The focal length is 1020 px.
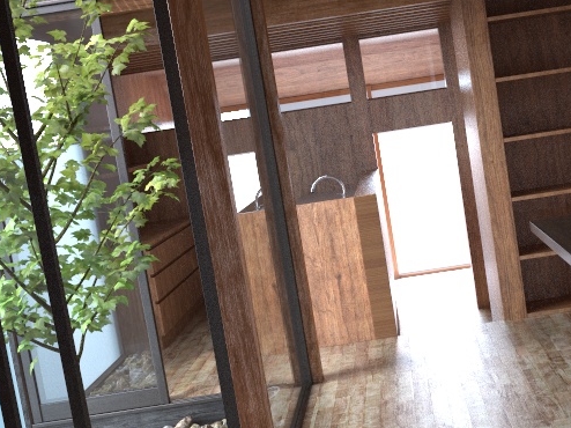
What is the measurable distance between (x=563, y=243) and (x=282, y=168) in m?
1.68

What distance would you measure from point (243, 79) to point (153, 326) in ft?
5.27

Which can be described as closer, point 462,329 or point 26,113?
point 26,113

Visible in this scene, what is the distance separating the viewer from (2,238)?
12.4 ft

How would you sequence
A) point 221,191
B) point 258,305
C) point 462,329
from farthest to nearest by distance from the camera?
point 462,329
point 258,305
point 221,191

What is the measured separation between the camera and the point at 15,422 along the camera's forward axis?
377 cm

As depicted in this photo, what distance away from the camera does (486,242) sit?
7.01 meters

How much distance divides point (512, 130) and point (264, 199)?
7.61 feet

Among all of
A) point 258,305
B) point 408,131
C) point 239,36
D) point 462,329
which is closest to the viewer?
point 258,305

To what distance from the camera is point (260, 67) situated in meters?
5.59

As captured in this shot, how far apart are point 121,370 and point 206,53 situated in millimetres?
2821

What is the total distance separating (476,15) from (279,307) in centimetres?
241

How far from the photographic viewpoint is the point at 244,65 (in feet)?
16.9

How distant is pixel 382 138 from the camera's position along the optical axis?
1112 centimetres

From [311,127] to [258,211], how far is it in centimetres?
419

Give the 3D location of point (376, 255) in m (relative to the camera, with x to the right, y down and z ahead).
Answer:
(0.58, 0.26, 6.53)

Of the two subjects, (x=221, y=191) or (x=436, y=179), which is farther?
(x=436, y=179)

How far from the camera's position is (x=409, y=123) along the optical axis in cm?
888

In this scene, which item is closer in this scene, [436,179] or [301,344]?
[301,344]

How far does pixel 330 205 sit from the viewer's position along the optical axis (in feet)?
21.4

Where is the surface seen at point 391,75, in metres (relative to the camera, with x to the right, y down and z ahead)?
(0.92, -1.21, 8.91)

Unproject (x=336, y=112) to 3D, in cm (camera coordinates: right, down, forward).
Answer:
(45, -88, 893)

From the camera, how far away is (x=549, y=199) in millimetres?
6744
